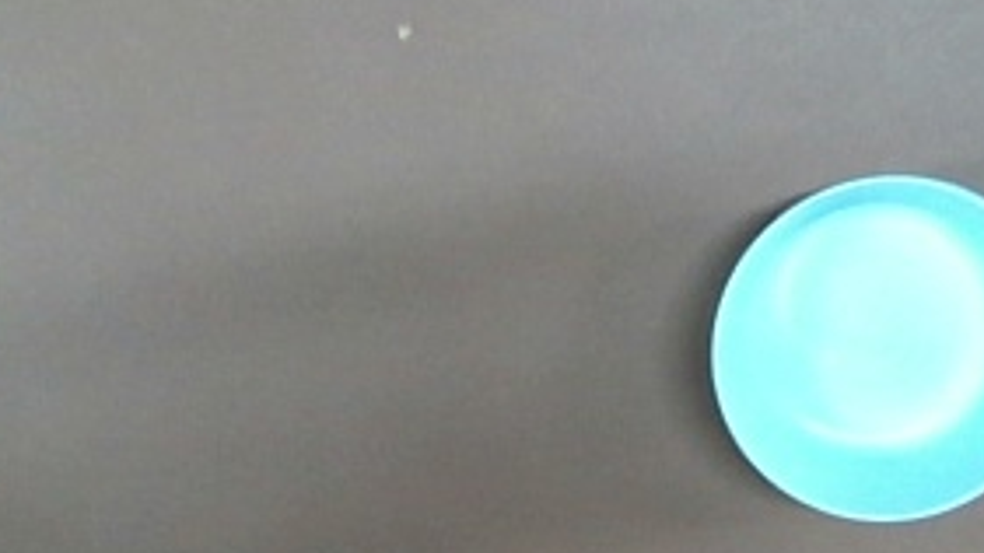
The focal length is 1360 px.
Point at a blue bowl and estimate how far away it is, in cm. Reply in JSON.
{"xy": [891, 327], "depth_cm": 48.4}
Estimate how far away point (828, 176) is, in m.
0.476
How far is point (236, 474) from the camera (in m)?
0.520
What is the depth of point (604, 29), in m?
0.467
